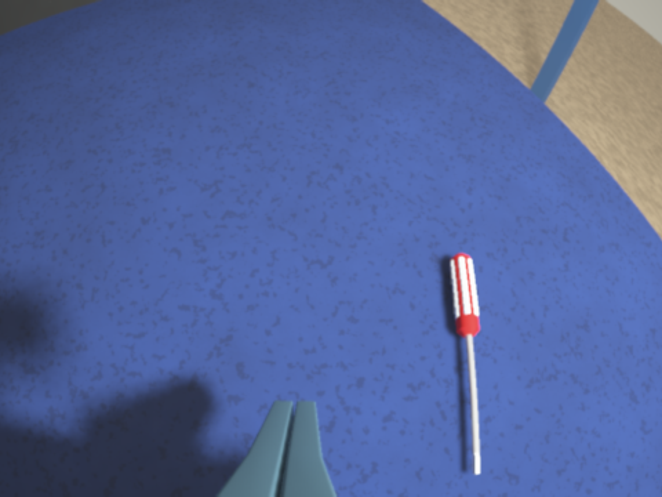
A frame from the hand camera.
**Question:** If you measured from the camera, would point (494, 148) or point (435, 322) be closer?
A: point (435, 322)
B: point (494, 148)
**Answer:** A

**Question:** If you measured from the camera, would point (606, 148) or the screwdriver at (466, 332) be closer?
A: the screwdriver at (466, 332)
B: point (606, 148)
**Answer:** A

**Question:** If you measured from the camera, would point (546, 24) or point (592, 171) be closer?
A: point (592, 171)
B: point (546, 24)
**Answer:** A

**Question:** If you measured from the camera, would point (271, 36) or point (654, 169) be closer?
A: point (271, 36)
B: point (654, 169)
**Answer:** A

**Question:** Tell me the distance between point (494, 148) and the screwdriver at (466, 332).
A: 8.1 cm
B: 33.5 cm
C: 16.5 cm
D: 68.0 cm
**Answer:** C

